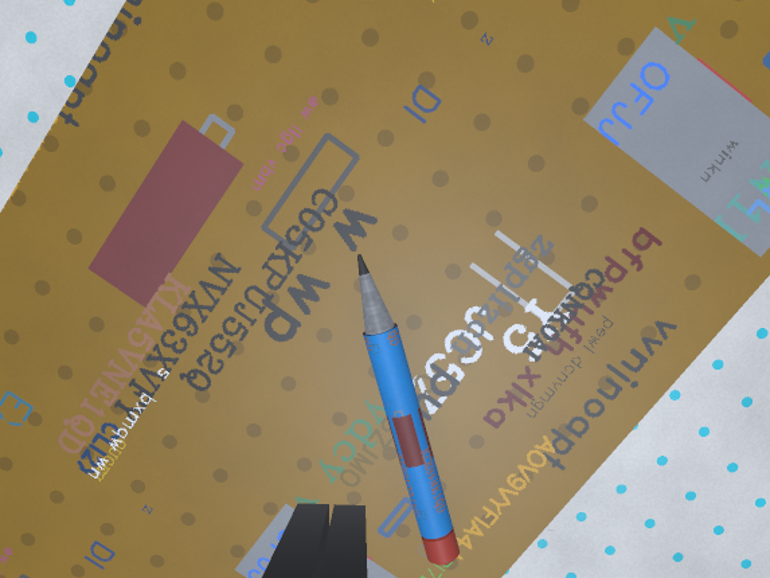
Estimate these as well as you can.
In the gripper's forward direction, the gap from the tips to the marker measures 92 millimetres.
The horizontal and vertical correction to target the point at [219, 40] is 41 millimetres left and 89 millimetres up.
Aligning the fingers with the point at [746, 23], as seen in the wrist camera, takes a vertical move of 93 millimetres up.
